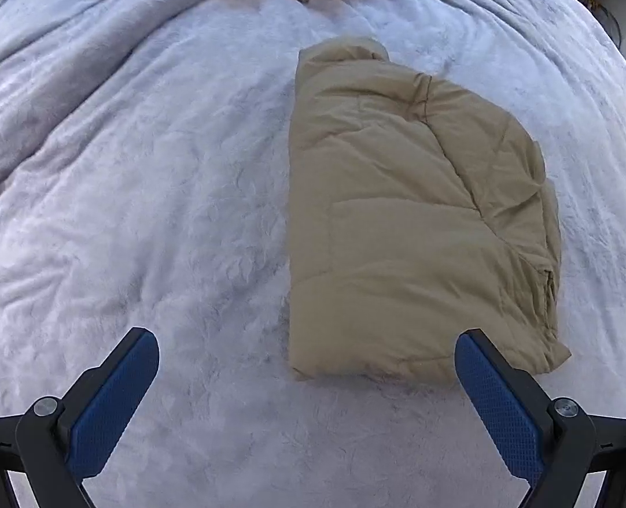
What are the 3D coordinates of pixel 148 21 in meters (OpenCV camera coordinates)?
(-0.271, -0.380, 0.451)

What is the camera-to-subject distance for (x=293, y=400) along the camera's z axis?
0.946 ft

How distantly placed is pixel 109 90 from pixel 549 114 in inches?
27.49

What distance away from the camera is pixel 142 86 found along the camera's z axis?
43.7 centimetres

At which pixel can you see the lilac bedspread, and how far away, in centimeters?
(100, 181), 37.6 centimeters

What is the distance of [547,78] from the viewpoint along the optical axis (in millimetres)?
505

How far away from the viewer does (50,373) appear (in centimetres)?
27.2

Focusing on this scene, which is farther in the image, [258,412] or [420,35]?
[420,35]

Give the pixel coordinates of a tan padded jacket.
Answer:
[413,221]

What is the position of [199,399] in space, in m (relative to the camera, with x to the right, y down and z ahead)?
(-0.098, 0.128, 0.283)

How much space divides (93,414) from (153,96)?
48.2cm

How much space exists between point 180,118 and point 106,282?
23.2cm

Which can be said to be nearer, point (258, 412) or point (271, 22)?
point (258, 412)

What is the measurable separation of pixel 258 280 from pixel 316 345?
0.088 m

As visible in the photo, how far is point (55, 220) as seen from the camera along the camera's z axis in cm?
34.8

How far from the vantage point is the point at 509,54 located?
52.4 centimetres

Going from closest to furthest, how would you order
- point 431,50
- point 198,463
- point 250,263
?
point 198,463 < point 250,263 < point 431,50

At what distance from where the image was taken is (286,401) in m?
0.288

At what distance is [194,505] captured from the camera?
0.240 m
